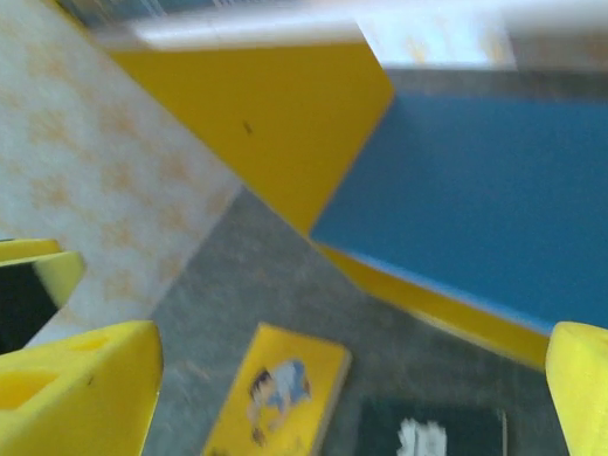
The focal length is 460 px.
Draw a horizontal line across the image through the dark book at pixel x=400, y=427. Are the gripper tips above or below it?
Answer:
above
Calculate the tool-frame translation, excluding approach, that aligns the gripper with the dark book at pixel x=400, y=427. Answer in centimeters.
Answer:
4.3 to the right, then 33.5 down
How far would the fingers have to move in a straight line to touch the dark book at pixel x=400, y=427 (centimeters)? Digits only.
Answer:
40.0
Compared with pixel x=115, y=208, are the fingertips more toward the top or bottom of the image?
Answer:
bottom
